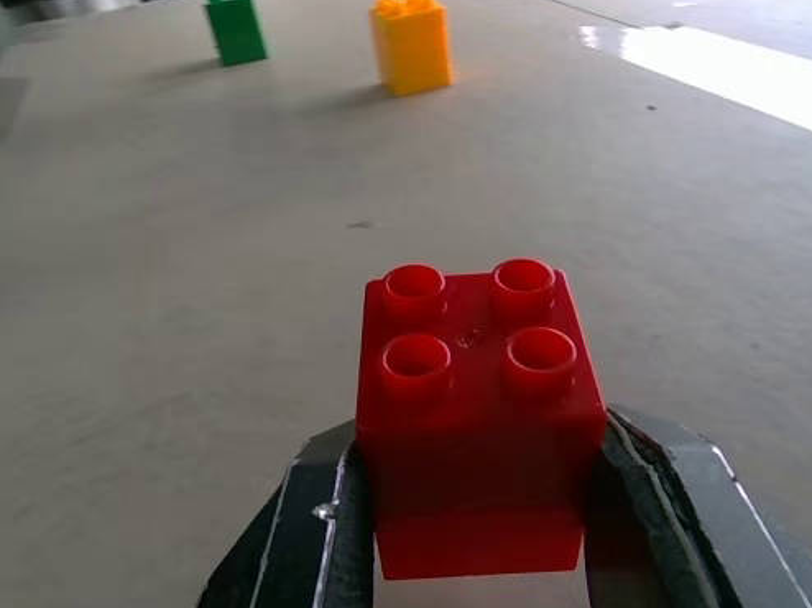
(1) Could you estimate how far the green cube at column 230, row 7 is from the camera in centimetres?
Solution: 39.0
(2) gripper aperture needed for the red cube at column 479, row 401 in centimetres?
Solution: 3.0
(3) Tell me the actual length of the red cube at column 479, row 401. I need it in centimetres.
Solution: 4.4
